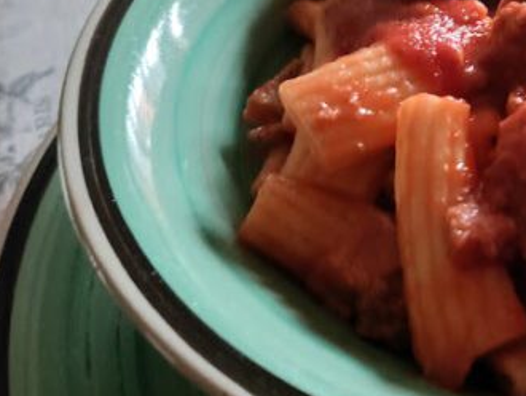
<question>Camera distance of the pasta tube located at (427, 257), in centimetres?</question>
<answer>The camera is 28.4 centimetres from the pasta tube located at (427, 257).</answer>
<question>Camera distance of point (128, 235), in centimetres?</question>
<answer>The camera is 26.3 centimetres from point (128, 235).</answer>
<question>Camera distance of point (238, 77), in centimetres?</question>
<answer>The camera is 32.2 centimetres from point (238, 77).</answer>
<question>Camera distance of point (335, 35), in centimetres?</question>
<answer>The camera is 32.8 centimetres from point (335, 35).</answer>
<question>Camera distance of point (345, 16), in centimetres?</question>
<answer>The camera is 33.0 centimetres from point (345, 16).</answer>
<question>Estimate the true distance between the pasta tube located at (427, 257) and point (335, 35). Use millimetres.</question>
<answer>approx 63 millimetres</answer>
